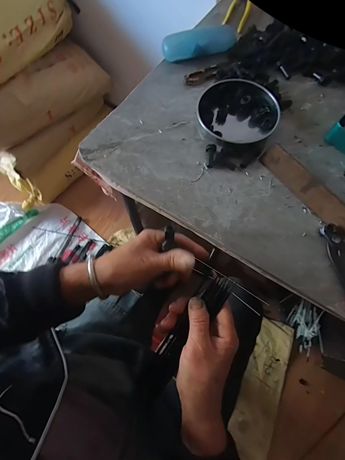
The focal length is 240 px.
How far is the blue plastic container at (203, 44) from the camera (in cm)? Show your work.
Edges: (162, 50), (236, 34)
True size ≈ 15.4 cm
Apparent size = √((236 − 162)² + (50 − 34)²) = 76 px
Depth = focal length × true size ÷ apparent size = 240 × 15.4 ÷ 76 = 48.6 cm
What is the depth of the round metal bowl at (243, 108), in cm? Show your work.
Edges: (196, 112), (280, 112)
True size ≈ 15.2 cm
Apparent size = 280 − 196 = 84 px
Depth = focal length × true size ÷ apparent size = 240 × 15.2 ÷ 84 = 43.4 cm
